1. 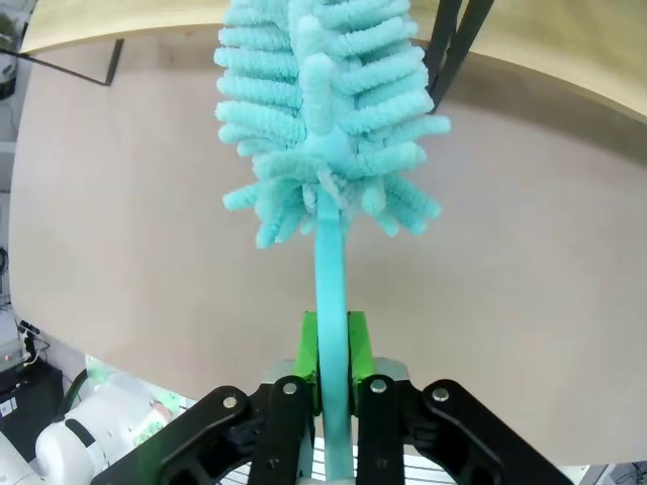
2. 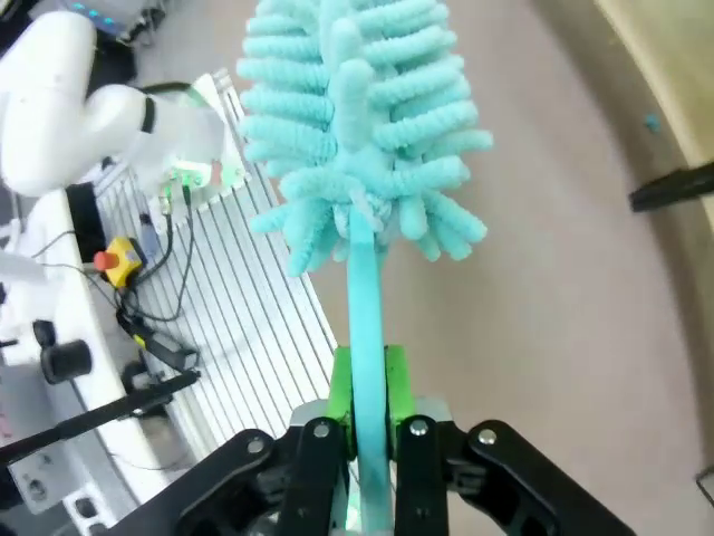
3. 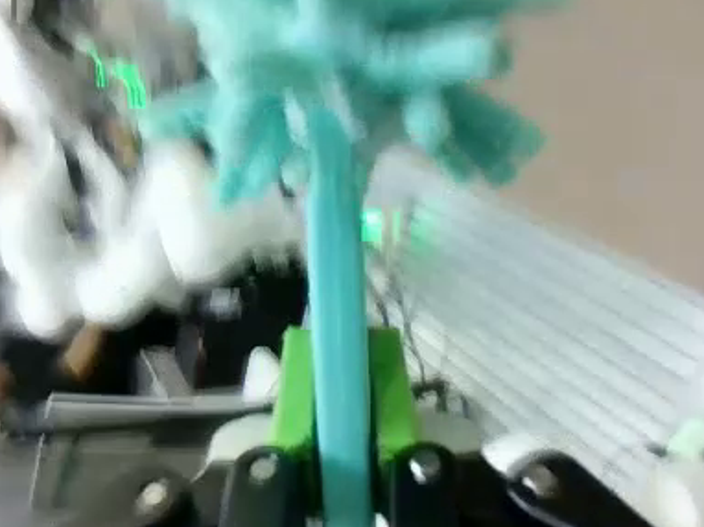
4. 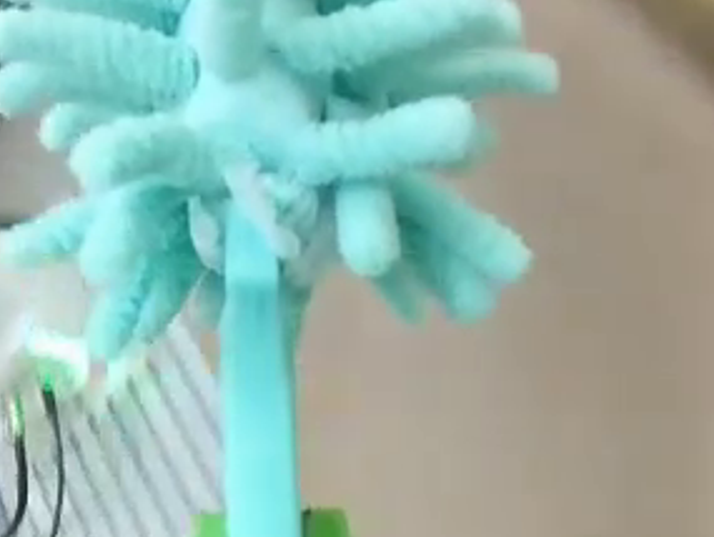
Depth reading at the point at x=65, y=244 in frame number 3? ~44.7 inches
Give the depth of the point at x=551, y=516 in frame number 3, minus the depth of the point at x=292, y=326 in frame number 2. -22.9 inches
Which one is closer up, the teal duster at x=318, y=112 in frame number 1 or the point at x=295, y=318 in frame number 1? The teal duster at x=318, y=112 in frame number 1
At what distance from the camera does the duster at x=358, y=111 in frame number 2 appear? ~3.8 inches
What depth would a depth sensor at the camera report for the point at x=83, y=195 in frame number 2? ~31.9 inches
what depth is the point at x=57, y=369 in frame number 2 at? ~25.3 inches
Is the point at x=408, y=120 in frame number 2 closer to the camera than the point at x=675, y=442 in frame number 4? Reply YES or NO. YES
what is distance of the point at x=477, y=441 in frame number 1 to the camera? ~3.1 inches
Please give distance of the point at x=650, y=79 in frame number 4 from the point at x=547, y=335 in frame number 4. ~7.7 inches
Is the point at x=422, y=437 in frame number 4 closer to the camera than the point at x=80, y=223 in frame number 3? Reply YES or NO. YES
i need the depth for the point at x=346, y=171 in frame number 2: ~4.1 inches
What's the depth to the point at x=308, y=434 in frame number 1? ~3.6 inches
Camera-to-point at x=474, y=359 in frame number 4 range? ~23.6 inches
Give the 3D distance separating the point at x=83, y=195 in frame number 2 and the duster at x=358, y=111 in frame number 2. ~38.8 inches
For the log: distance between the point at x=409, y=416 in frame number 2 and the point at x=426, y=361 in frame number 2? ~14.9 inches
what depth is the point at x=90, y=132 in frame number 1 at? ~16.4 inches
